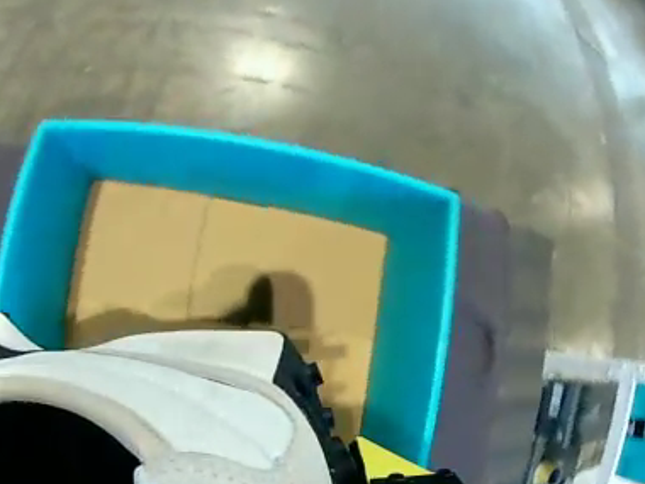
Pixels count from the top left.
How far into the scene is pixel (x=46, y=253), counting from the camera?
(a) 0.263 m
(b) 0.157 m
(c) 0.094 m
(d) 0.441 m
a
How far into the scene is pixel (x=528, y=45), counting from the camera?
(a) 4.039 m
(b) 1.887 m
b
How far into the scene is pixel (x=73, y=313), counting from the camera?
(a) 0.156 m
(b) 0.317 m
b
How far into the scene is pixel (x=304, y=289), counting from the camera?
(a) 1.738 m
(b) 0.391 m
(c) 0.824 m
b
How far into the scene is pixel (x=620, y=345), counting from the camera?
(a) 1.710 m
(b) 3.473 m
a
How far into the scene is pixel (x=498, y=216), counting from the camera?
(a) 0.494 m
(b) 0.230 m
a
